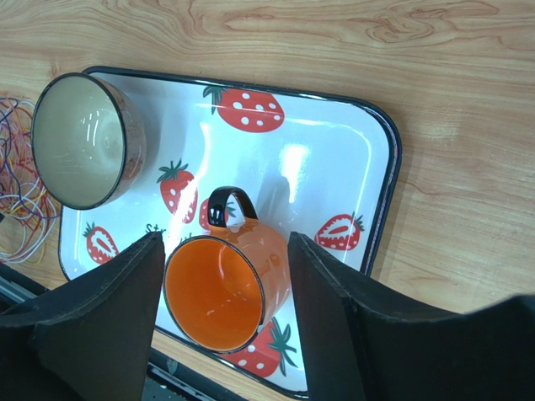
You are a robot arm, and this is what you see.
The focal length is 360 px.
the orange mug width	8.6 cm
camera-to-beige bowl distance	38.8 cm
